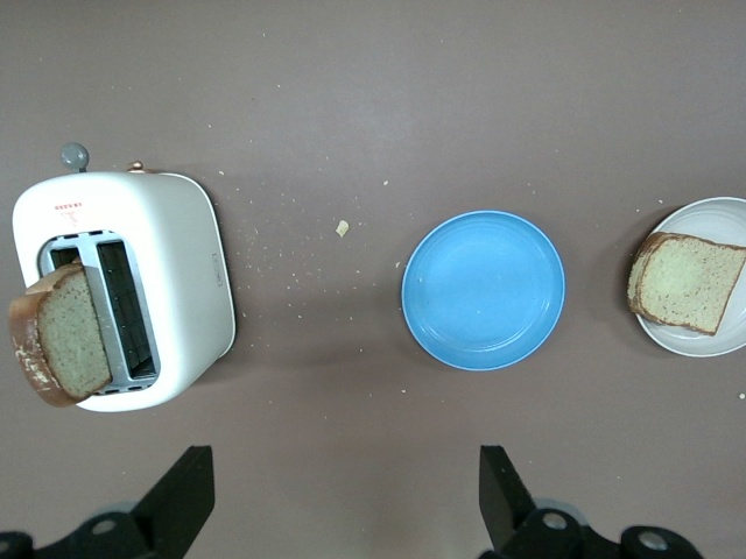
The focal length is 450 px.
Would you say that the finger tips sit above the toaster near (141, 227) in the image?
no
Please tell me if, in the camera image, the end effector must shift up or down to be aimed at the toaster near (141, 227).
up
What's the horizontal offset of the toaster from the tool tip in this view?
left by 19.6 cm
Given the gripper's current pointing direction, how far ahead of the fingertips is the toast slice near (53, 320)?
roughly 19.0 cm
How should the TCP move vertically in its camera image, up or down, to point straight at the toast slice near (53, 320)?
up
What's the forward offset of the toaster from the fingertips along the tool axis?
roughly 23.7 cm
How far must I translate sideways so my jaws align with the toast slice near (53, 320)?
left by 24.5 cm
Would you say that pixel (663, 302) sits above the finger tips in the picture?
yes
